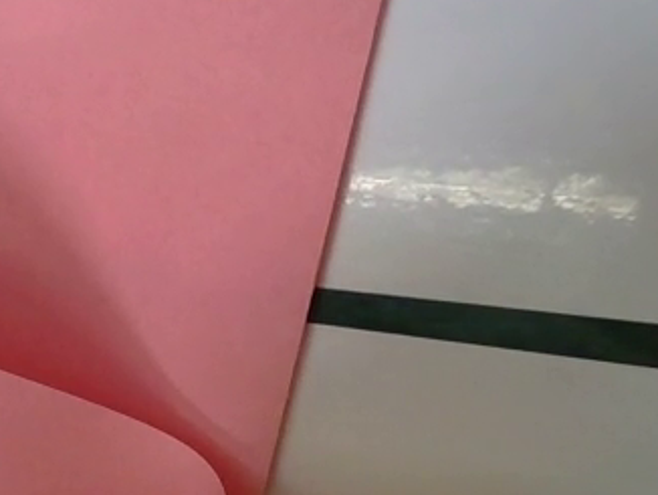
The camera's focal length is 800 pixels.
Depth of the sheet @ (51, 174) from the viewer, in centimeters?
Roughly 9.8 centimeters.

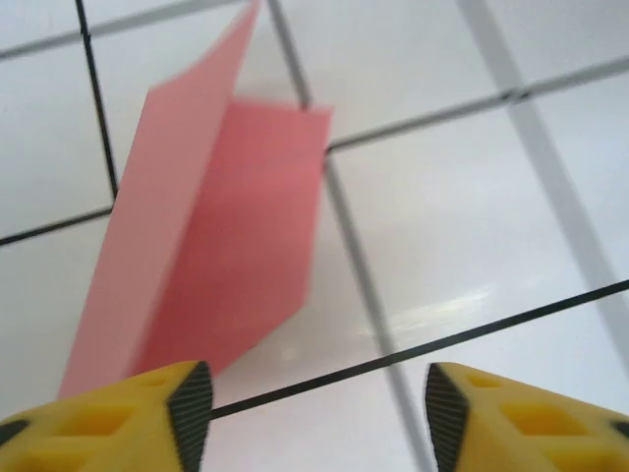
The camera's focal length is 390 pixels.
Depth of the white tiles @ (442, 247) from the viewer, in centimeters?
Roughly 17.5 centimeters.

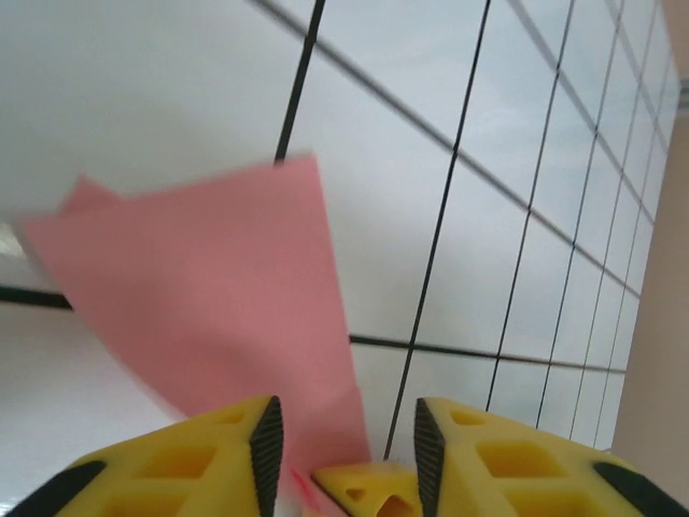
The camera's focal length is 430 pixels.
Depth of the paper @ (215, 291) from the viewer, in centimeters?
Roughly 13.2 centimeters.

